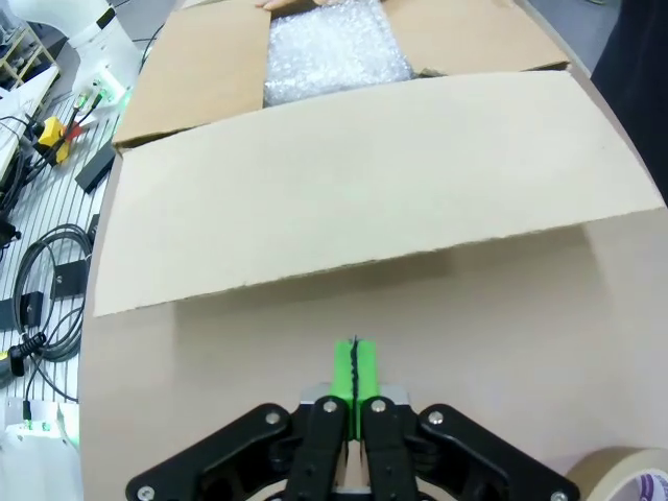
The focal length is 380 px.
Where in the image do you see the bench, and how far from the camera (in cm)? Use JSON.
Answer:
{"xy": [490, 312], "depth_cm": 25.9}

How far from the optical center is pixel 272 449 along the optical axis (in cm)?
9.5

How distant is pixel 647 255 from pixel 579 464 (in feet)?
0.633

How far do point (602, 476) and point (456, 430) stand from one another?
172 mm

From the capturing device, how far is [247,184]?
19.9cm

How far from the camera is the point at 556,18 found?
1.712 metres

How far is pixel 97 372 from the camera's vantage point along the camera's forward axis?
0.936 feet

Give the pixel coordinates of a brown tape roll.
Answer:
[624,476]

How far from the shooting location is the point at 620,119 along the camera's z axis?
39.1cm

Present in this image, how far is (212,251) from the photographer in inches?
7.16

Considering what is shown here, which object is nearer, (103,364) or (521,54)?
(521,54)

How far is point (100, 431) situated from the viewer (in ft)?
0.856

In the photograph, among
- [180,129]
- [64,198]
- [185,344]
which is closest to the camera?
[180,129]

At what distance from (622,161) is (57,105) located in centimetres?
115.4

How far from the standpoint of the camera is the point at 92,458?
0.823 ft

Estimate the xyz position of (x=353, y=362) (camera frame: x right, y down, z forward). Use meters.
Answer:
(0.007, 0.037, 0.130)

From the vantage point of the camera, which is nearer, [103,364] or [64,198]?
[103,364]

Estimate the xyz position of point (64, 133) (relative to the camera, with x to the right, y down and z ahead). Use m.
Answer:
(-0.565, -0.266, 0.603)

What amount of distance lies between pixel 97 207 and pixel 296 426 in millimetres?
634
